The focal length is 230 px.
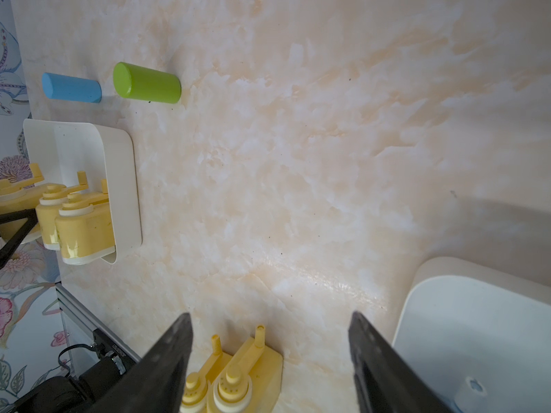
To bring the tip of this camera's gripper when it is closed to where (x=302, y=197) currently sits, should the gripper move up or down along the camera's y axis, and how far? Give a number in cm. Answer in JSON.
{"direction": "up", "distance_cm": 5.5}

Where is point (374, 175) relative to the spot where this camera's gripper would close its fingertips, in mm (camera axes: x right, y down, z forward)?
(77, -70, 82)

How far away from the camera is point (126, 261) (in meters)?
0.392

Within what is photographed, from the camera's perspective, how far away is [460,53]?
14.0 centimetres

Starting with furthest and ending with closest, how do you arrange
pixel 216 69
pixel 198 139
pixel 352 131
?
pixel 198 139
pixel 216 69
pixel 352 131

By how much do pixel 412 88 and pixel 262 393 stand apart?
27.1 cm

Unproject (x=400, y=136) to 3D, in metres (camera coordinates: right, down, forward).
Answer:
(0.089, -0.047, 0.164)

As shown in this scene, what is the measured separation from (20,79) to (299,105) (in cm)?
65.0

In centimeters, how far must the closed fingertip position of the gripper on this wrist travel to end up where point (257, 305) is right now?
18.1

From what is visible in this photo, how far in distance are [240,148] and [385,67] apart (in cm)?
13.8

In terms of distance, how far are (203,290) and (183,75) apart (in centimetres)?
24.7

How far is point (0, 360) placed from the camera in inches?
22.23

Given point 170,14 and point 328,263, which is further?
point 170,14

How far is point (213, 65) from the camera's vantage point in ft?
0.742

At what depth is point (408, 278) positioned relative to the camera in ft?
0.601

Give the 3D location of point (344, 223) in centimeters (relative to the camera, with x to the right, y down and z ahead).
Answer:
(5.8, 1.3, 19.8)

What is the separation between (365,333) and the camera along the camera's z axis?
92 mm

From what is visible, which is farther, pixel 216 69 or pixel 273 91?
pixel 216 69

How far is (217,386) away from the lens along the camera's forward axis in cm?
21.5

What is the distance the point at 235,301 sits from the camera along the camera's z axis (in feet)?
0.929

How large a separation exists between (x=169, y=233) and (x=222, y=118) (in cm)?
17.3

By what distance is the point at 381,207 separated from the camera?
18.1 cm

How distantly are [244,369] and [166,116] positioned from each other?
272 millimetres

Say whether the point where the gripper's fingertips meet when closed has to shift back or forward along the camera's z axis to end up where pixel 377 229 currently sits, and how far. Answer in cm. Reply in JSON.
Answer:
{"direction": "forward", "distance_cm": 8.9}

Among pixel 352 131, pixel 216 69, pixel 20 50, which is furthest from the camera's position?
pixel 20 50

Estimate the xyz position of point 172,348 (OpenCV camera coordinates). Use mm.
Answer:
(-34, 44, 77)

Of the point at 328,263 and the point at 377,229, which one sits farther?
the point at 328,263
